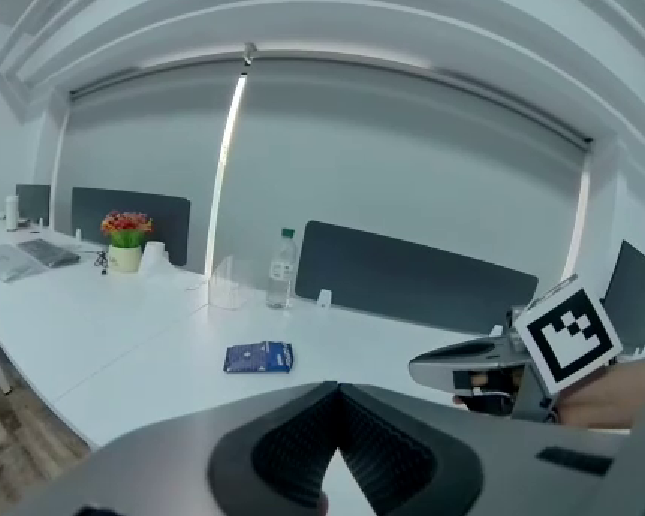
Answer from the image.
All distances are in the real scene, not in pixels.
how far away is the point at 145,295 from the point at 271,274
A rough figure will do.
About 0.34 meters.

distance camera the point at 326,253
A rough figure will do.
About 0.65 meters from the camera.

Quick one: depth of the point at 449,91? A rough figure will do.
Depth: 0.78 meters.

So which is further, the point at 177,139 or the point at 145,295?
The point at 177,139 is more distant.

